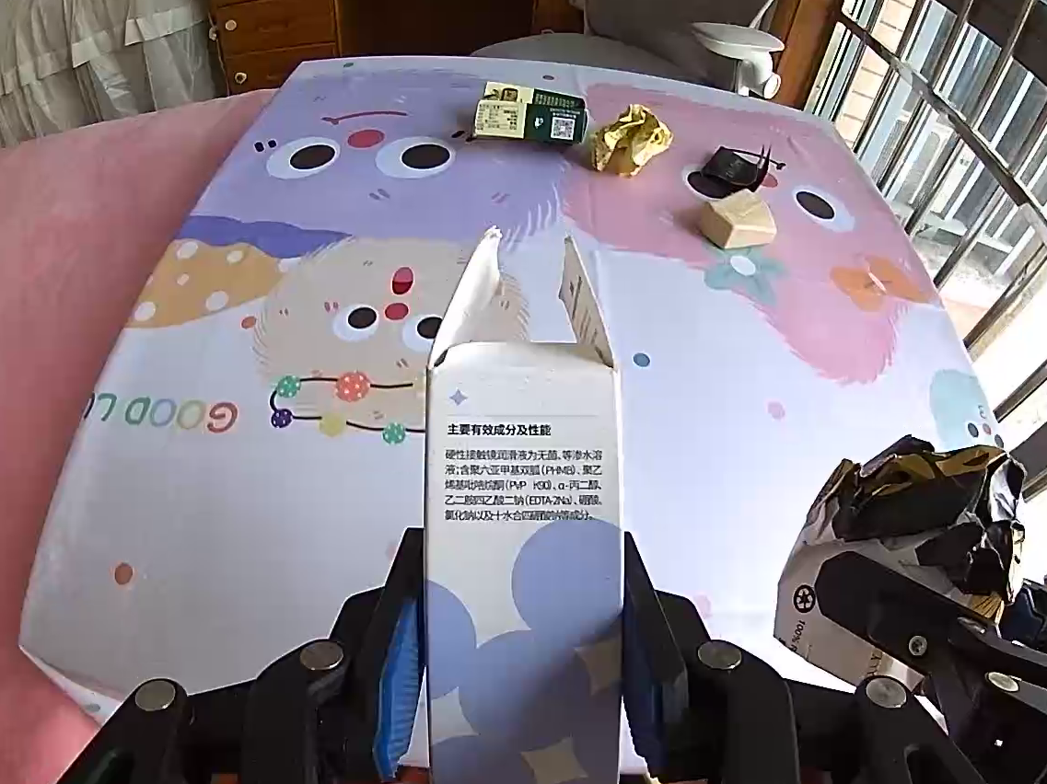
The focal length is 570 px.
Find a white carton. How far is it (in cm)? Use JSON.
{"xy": [525, 563], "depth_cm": 9.6}
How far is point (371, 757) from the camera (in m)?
0.063
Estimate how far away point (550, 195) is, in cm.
47.6
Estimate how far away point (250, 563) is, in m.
0.287
